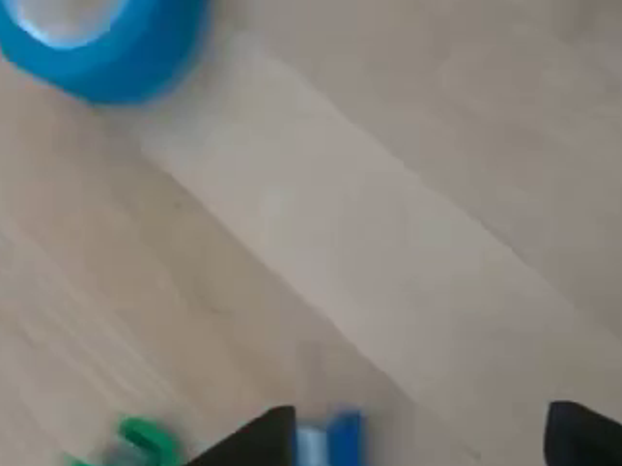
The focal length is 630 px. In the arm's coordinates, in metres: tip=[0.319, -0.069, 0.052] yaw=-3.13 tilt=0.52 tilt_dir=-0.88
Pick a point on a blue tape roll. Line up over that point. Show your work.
Blue tape roll: pixel (114, 68)
Where the gripper would land: (474, 401)
Gap right in the image: about -0.095 m
Gap up in the image: about 0.091 m
Image right, in the arm's axes = (cos(yaw), sin(yaw)) = (cos(-3.13), sin(-3.13)) = (-1.000, -0.012)
Image up, in the arm's axes = (-sin(yaw), cos(yaw)) = (0.012, -1.000)
Move = gap right * image right + gap up * image up = -0.095 * (-1.000, -0.012) + 0.091 * (0.012, -1.000) = (0.096, -0.090) m
Target = tip + move = (0.319, -0.069) + (0.096, -0.090) = (0.415, -0.159) m
Distance to move = sqrt(0.096^2 + (-0.090)^2) = 0.132 m
Lined up to begin with (within 0.02 m)? 0.132 >= 0.02, so no
